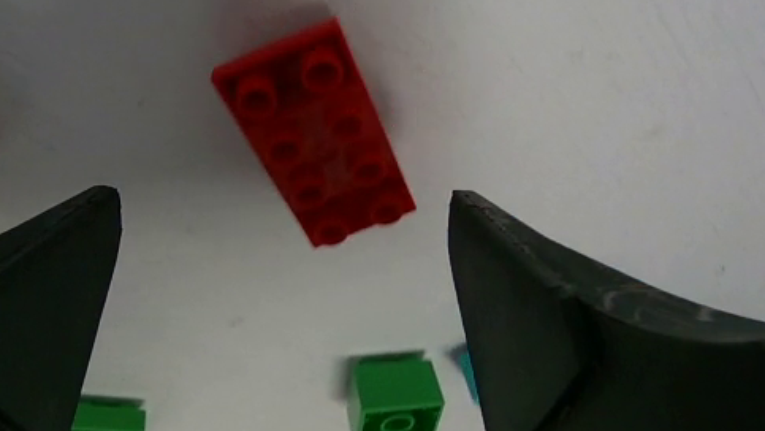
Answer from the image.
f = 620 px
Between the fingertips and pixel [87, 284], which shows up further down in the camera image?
pixel [87, 284]
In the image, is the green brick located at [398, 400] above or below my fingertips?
below
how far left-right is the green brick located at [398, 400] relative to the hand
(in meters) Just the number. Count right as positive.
+0.041
